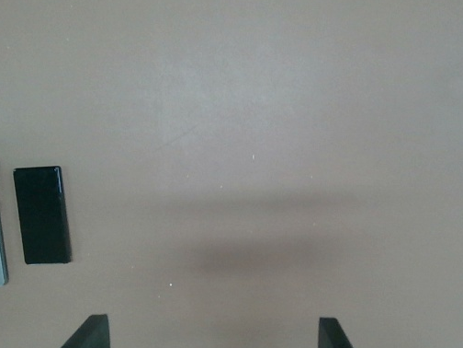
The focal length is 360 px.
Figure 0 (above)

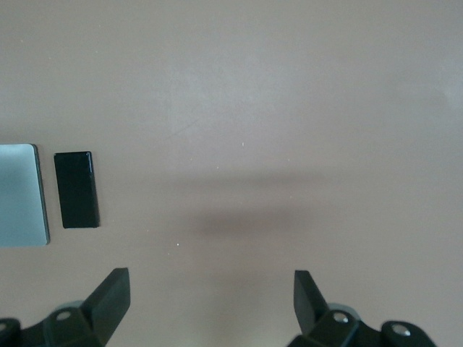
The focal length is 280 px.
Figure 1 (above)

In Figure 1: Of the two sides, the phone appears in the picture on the left.
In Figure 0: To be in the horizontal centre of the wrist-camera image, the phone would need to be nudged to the right.
